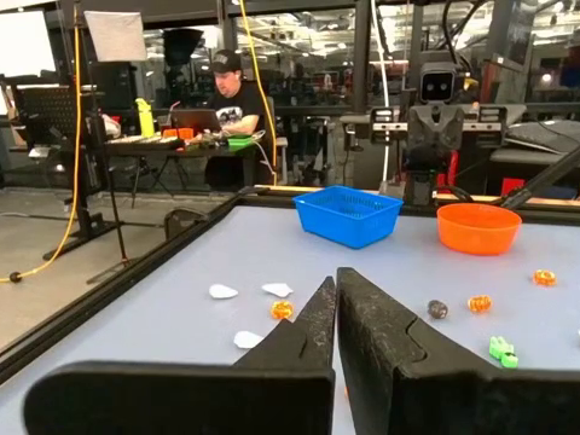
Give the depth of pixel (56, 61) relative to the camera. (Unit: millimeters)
around 2971 millimeters

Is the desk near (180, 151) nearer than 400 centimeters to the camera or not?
yep

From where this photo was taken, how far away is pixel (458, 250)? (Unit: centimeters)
around 57.4 centimeters

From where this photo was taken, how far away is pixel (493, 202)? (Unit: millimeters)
around 718 millimeters

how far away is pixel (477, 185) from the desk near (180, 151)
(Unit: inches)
around 62.4 inches

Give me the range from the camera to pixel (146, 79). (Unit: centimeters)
around 314.4 centimeters

